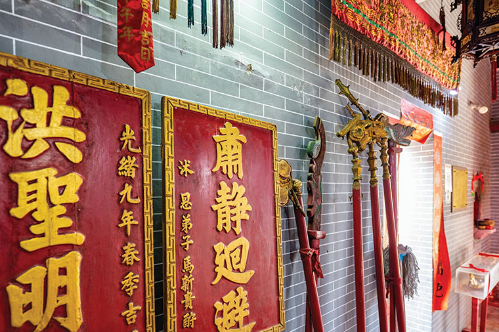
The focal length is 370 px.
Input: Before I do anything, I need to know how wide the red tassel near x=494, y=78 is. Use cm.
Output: 4.3
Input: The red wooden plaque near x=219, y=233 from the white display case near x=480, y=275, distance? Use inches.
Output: 108.2
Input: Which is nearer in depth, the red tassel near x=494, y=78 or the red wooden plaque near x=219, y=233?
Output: red wooden plaque
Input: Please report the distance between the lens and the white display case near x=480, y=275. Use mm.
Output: 3124
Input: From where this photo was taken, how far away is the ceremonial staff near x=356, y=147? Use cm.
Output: 181.4
